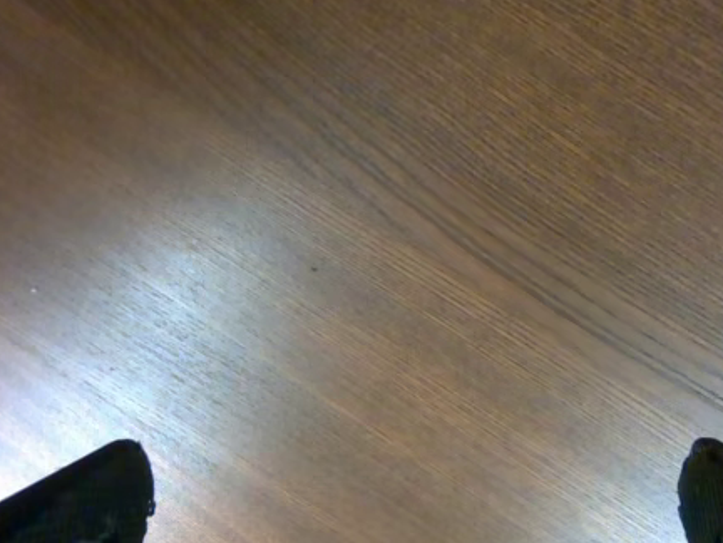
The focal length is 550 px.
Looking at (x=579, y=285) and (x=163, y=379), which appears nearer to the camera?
(x=579, y=285)

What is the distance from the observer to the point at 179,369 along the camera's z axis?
31.2 centimetres

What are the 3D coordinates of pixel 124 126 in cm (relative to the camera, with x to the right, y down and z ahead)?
(-11.1, -6.9, 27.1)

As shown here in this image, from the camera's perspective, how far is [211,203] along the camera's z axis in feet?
0.873

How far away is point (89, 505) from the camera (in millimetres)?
83

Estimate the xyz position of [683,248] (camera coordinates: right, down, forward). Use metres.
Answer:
(0.120, -0.008, 0.190)

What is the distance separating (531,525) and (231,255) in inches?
7.75

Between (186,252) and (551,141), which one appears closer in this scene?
(551,141)

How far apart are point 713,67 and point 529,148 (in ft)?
0.216

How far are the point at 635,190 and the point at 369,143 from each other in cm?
10.6

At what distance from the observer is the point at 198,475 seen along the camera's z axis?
1.107 feet

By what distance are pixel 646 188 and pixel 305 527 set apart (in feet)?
0.851

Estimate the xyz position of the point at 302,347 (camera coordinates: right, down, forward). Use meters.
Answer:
(-0.029, 0.038, 0.274)

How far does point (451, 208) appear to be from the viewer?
0.221m

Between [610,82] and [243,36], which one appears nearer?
[610,82]

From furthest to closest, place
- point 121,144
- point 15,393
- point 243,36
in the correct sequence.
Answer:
point 15,393 > point 121,144 > point 243,36

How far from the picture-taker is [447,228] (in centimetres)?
22.4

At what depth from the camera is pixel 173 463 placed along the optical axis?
342 millimetres

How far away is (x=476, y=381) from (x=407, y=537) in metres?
0.109

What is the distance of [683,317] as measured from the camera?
0.198m

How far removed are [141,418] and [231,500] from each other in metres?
0.073

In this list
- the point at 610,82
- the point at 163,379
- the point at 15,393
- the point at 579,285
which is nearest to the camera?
the point at 610,82

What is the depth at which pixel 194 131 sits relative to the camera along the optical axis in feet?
0.841
